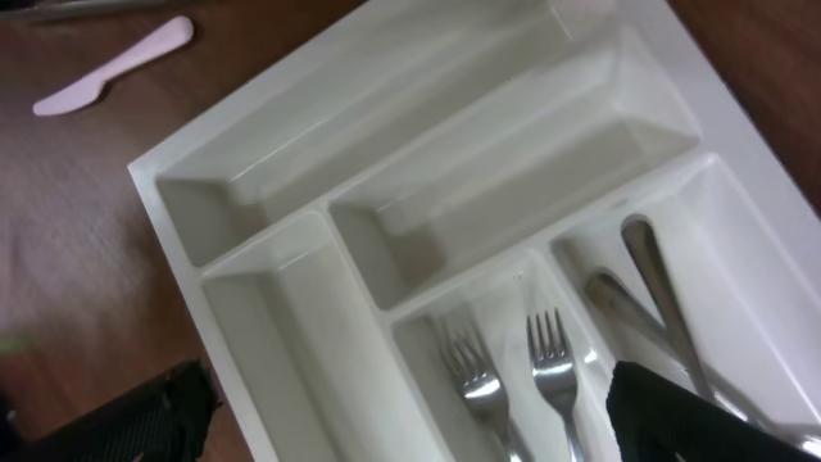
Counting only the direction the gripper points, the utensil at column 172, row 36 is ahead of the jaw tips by 303 millimetres.
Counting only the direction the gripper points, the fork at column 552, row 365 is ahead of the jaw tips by 133 millimetres.
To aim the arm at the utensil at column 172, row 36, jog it 196 millimetres left and 75 millimetres up.
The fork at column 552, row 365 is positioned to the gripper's right.
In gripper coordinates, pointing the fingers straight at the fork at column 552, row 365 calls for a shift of 92 millimetres right and 117 millimetres down.
